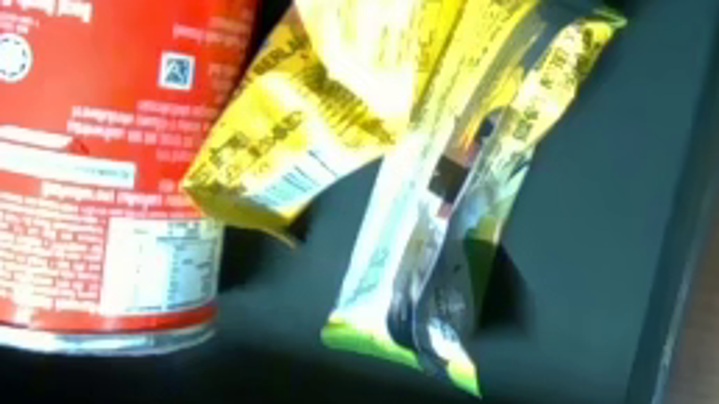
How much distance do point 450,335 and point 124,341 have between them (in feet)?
0.265

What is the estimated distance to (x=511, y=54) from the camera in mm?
230

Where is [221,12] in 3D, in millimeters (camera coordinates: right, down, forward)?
(-32, -46, 235)

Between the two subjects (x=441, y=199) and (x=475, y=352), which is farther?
(x=475, y=352)

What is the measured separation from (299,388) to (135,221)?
8.5cm

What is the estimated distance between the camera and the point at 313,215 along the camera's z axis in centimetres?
28.1

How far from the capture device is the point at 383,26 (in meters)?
0.231

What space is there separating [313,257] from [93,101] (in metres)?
0.084

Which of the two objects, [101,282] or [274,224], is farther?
[274,224]

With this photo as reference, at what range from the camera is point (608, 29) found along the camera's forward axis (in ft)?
0.746

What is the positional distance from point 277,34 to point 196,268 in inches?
2.54

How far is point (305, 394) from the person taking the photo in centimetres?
28.8

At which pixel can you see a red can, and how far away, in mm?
(84, 123), 225 mm

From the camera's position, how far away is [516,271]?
267 millimetres

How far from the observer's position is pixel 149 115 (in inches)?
8.99

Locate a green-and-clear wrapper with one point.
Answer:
(475, 162)

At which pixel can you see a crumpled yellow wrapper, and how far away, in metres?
(349, 37), 0.233 metres

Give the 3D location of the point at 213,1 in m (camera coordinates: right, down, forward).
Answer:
(-0.033, -0.048, 0.232)

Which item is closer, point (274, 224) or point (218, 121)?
point (218, 121)

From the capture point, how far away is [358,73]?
23.8cm
